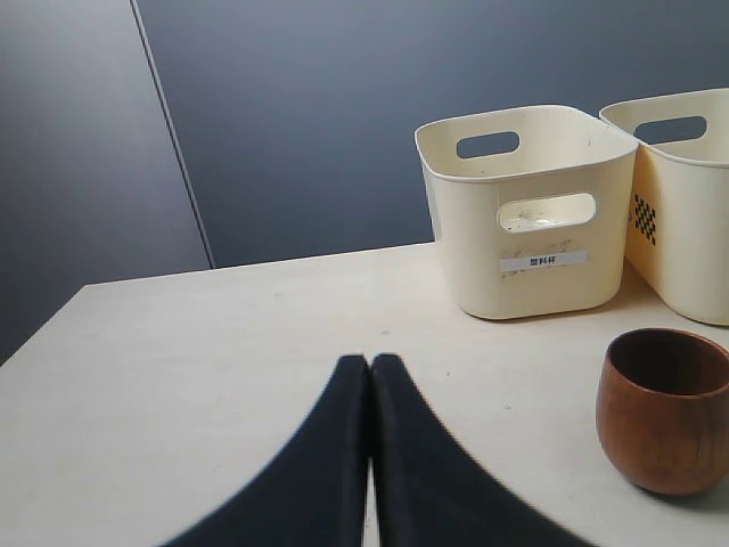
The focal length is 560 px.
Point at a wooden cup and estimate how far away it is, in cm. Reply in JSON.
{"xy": [664, 382], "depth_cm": 37.2}
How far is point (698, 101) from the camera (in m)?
0.654
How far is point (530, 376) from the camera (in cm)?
46.9
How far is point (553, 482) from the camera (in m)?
0.367
